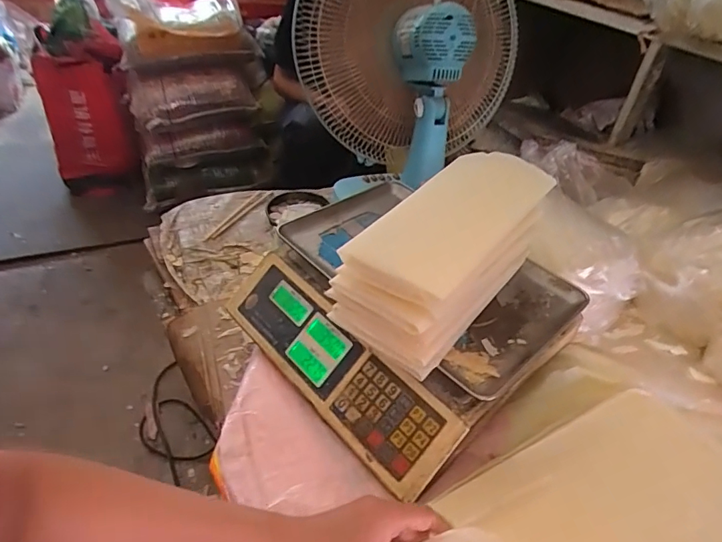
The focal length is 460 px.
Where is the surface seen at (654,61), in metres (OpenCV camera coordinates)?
(0.617, -0.439, 0.969)

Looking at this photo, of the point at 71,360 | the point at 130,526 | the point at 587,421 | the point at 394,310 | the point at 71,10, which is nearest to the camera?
the point at 130,526

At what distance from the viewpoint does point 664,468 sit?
1.572 feet

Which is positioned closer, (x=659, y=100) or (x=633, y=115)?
(x=633, y=115)

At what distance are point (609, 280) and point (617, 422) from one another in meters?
0.185

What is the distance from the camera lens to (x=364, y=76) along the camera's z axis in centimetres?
84.4

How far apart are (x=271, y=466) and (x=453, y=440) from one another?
18.7cm

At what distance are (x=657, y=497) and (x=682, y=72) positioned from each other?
4.138 ft

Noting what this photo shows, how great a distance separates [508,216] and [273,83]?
1309 millimetres

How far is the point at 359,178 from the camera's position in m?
1.029

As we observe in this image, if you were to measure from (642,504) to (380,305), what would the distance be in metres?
0.314

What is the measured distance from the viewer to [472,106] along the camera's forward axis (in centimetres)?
93.8

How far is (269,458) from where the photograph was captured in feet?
1.566

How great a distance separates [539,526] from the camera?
1.347 feet

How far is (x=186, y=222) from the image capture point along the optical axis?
922 millimetres

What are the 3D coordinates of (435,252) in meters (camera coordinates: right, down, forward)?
(0.072, -0.018, 0.446)

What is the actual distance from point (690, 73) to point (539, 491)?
131.3cm

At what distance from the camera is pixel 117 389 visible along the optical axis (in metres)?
1.157

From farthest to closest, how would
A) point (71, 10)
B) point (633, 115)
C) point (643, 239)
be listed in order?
point (71, 10) → point (633, 115) → point (643, 239)

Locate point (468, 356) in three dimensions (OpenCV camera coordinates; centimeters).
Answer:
(11.3, 9.1, 48.6)

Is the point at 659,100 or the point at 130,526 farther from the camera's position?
the point at 659,100

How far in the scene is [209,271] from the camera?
2.654ft
